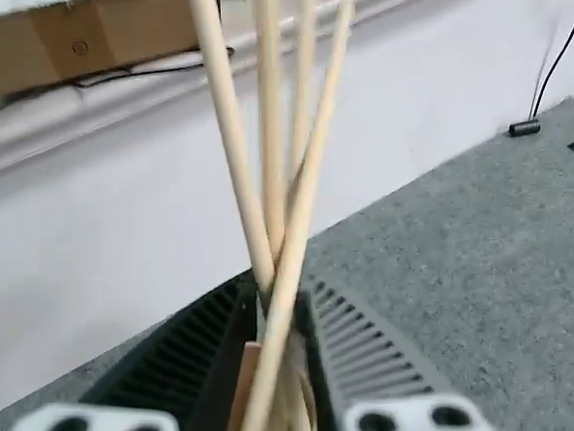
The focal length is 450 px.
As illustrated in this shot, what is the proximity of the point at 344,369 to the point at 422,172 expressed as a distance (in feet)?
1.77

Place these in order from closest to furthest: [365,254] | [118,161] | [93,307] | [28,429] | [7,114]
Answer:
[28,429], [7,114], [118,161], [93,307], [365,254]

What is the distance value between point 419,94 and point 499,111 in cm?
15.9

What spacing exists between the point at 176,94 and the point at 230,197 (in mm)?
130

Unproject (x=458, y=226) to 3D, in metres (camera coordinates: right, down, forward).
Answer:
(0.196, 0.012, 0.521)

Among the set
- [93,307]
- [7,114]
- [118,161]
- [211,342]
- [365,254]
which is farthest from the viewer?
[365,254]

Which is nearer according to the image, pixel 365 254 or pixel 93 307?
pixel 93 307

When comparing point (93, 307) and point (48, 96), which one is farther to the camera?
point (93, 307)

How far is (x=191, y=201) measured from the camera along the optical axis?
44.0 centimetres

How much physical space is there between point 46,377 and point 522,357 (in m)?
0.45

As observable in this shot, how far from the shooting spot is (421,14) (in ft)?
1.52

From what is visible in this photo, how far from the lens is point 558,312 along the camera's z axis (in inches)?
16.52

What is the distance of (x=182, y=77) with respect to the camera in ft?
1.15

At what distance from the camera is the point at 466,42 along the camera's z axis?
0.52 meters

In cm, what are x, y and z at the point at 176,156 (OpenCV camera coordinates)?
(-10.1, -5.4, 40.9)

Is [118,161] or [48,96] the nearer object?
[48,96]

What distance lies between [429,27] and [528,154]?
0.23 meters

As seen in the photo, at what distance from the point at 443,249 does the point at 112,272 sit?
13.69 inches

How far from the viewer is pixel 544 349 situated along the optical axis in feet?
1.29

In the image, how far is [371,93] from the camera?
1.591 feet

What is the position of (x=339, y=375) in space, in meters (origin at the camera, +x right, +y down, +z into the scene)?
(0.010, 0.031, 0.086)

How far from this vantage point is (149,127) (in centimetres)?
38.4

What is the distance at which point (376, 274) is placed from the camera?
490 millimetres
